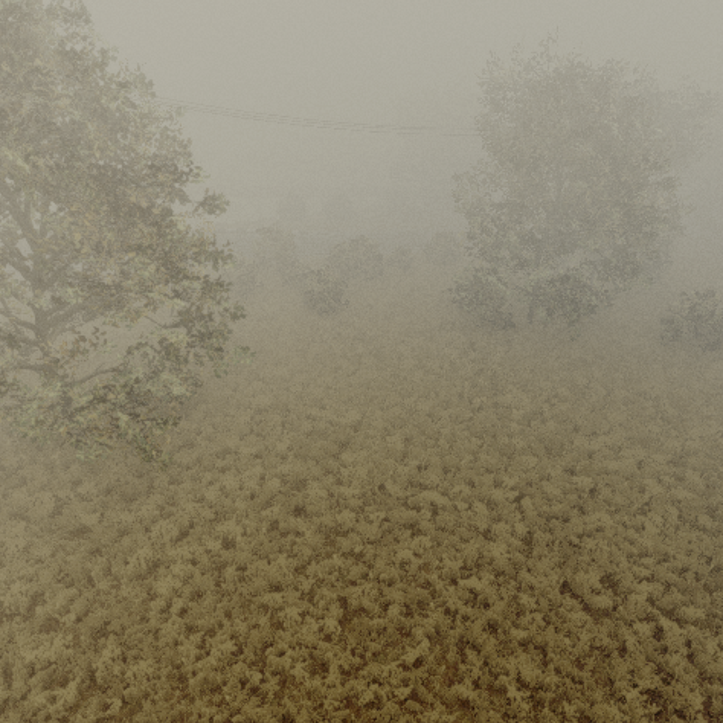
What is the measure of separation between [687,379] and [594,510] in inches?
530

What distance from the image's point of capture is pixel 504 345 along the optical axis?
2699cm

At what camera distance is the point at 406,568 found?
1360 cm

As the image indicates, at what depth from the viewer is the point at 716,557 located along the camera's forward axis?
1377cm

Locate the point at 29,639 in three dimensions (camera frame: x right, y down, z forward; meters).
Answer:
(-7.43, 6.31, 11.65)

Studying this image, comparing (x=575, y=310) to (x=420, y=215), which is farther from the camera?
(x=420, y=215)

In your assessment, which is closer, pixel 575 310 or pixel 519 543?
pixel 519 543

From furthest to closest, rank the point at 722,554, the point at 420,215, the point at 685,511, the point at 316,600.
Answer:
the point at 420,215 > the point at 685,511 > the point at 722,554 > the point at 316,600

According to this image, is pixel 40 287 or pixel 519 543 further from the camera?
pixel 40 287

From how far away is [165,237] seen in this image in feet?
45.3

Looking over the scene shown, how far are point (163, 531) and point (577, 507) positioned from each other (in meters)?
13.1

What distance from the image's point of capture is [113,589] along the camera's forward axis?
43.6ft

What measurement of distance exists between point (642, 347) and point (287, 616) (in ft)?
82.7

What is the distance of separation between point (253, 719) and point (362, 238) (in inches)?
1247

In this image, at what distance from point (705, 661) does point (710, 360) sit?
2113 centimetres

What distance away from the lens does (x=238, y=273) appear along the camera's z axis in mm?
32493

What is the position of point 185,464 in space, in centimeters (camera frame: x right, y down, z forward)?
(-604, 360, 1757)

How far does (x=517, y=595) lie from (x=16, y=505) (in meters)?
15.0

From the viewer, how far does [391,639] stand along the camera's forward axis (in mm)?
11824

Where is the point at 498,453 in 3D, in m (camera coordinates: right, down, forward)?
(5.22, 3.50, 18.01)

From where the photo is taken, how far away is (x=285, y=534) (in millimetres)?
14976

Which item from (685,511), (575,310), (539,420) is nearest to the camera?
(685,511)
